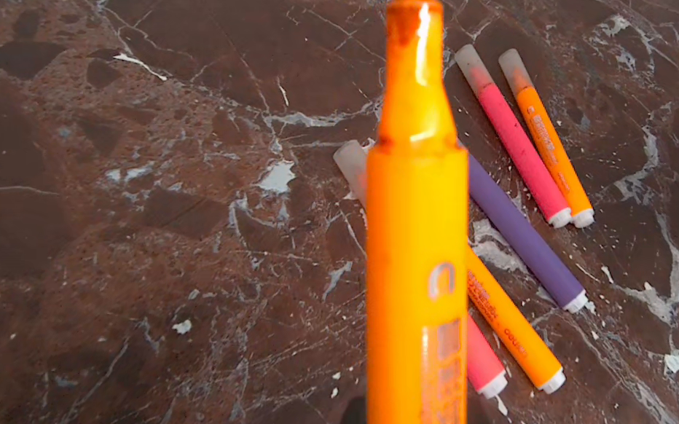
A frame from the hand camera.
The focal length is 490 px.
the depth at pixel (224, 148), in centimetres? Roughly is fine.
26 cm.

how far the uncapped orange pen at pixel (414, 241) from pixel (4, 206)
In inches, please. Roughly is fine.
8 in.

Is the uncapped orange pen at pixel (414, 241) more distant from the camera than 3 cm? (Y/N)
Y.

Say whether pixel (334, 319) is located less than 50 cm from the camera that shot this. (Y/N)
Y.

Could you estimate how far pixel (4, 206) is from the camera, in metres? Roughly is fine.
0.22 m.

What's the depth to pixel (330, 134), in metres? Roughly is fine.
0.28 m.

